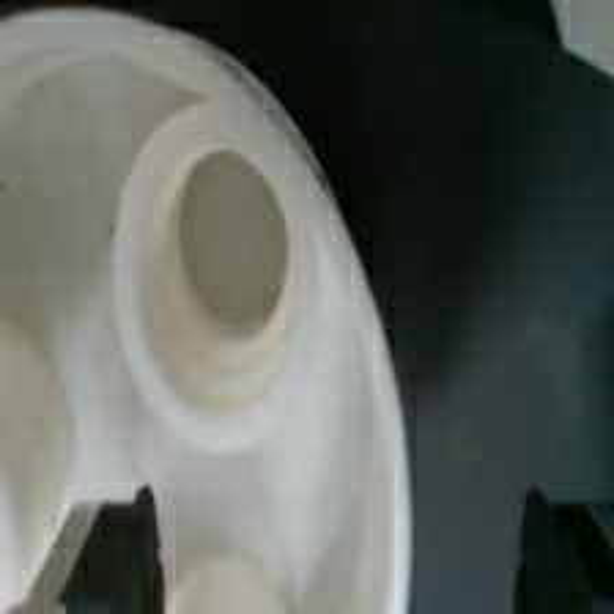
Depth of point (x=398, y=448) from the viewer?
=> Point (x=398, y=448) sits about 0.072 metres away.
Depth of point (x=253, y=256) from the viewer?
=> Point (x=253, y=256) sits about 0.091 metres away.
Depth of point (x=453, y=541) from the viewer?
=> Point (x=453, y=541) sits about 0.116 metres away.
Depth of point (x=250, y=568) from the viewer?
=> Point (x=250, y=568) sits about 0.097 metres away.
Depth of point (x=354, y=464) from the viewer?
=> Point (x=354, y=464) sits about 0.093 metres away.
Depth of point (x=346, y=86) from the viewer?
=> Point (x=346, y=86) sits about 0.096 metres away.
